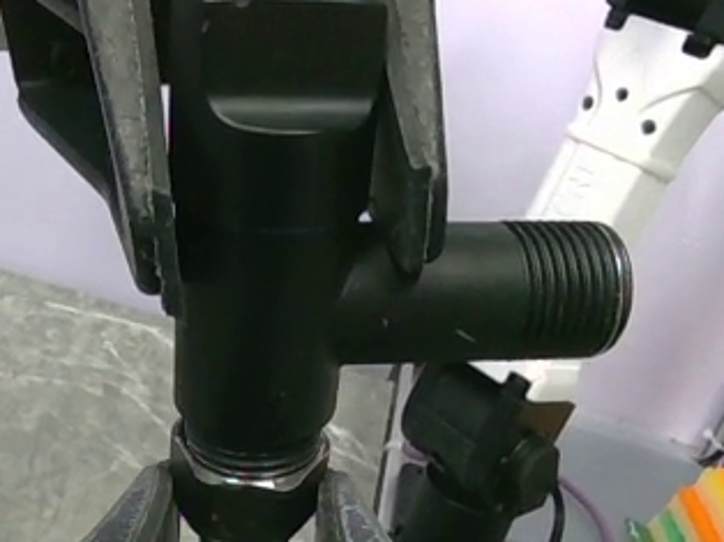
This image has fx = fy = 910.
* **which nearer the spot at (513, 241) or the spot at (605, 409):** spot at (513, 241)
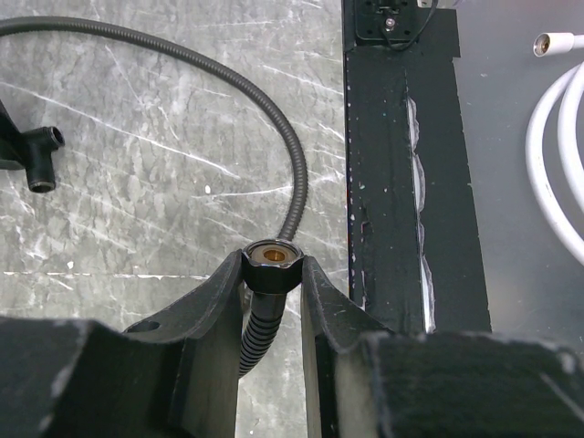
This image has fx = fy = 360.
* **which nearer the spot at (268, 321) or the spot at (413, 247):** spot at (268, 321)
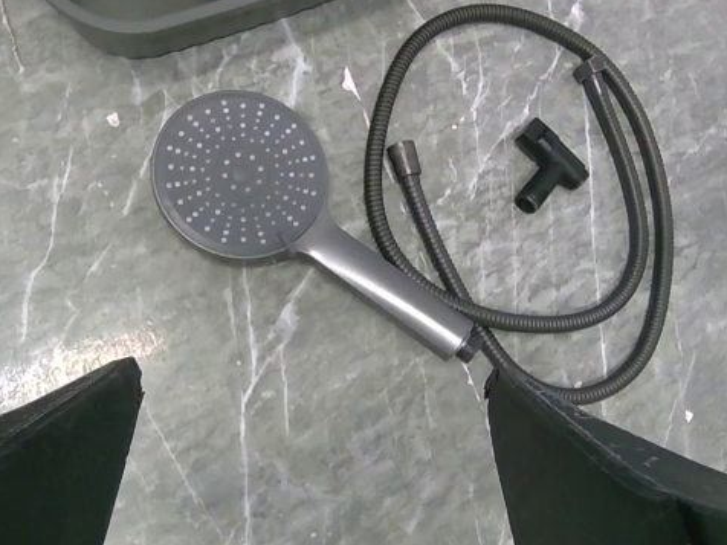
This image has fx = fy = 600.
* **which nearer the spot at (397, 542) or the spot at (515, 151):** spot at (397, 542)
